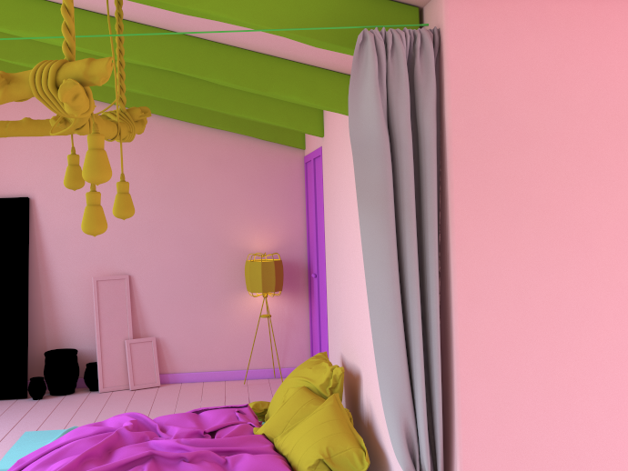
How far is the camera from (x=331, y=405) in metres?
5.54

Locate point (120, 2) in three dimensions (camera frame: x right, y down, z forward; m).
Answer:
(-0.94, -1.14, 3.86)

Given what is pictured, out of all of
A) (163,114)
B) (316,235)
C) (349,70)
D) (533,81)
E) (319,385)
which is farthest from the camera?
(163,114)

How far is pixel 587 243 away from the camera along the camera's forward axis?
352 centimetres

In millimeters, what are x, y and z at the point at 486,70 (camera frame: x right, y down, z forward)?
(735, -705, 3447)

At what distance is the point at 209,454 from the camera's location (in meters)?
5.23

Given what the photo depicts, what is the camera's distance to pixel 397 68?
11.4 ft

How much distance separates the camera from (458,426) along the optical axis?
3497mm

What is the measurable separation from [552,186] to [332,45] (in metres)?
1.18

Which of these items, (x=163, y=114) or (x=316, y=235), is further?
(x=163, y=114)

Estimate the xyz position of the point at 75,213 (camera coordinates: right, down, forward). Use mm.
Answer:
(-2732, -255, 9144)

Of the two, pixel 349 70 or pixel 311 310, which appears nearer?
pixel 349 70

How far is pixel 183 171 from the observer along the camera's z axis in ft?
30.4

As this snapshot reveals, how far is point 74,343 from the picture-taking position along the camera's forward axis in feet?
30.2

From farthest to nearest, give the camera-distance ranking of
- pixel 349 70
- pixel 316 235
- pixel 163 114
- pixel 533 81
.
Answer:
pixel 163 114 → pixel 316 235 → pixel 349 70 → pixel 533 81

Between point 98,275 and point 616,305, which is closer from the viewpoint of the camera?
point 616,305

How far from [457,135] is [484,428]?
1260mm

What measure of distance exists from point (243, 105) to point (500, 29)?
14.0 feet

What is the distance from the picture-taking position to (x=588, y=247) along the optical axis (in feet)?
11.6

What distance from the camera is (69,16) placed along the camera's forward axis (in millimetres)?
2545

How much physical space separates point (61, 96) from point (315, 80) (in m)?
3.48

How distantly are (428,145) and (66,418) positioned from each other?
572 centimetres

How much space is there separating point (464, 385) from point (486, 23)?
155 cm
